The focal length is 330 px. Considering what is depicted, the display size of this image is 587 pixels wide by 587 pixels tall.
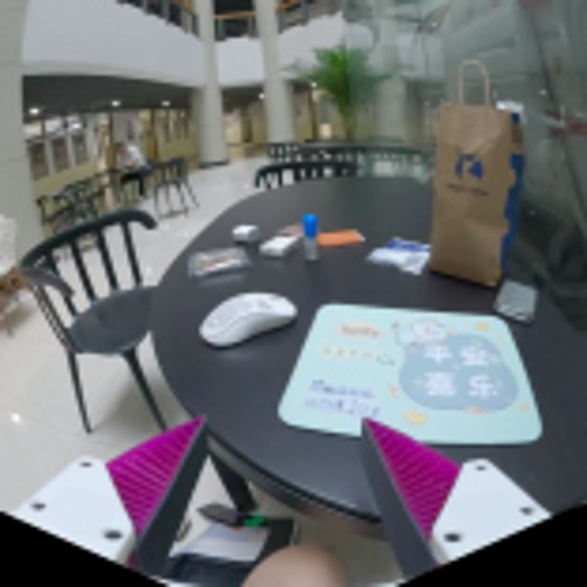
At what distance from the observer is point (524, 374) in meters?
0.285

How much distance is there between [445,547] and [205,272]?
54.4 cm

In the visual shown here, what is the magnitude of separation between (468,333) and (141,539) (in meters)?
0.394

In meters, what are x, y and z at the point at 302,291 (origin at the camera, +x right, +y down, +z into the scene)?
(0.014, -0.003, 0.491)

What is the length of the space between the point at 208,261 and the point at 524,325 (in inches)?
20.87

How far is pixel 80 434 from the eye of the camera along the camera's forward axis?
1.152 metres

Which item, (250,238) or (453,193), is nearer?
(453,193)

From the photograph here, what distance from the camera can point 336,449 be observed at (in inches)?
9.68

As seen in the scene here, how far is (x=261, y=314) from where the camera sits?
39.5 centimetres

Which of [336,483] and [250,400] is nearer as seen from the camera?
[336,483]

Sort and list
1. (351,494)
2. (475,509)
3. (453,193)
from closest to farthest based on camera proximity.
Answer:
(475,509), (351,494), (453,193)

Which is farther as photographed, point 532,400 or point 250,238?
point 250,238

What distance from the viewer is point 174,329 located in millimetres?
425

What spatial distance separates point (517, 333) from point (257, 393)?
12.97 inches

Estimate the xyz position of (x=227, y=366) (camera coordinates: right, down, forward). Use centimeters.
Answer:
(-7.2, 8.1, 35.3)

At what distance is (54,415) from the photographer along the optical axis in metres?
1.236

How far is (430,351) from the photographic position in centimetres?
34.0

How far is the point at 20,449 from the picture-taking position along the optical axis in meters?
0.998

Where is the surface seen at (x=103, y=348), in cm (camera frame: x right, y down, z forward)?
(-53.8, 15.1, 81.4)

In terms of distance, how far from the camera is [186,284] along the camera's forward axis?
545 mm

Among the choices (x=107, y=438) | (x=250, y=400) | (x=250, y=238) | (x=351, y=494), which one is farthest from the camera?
(x=107, y=438)

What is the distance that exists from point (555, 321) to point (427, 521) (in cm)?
44.2

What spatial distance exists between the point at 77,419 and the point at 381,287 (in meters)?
1.514
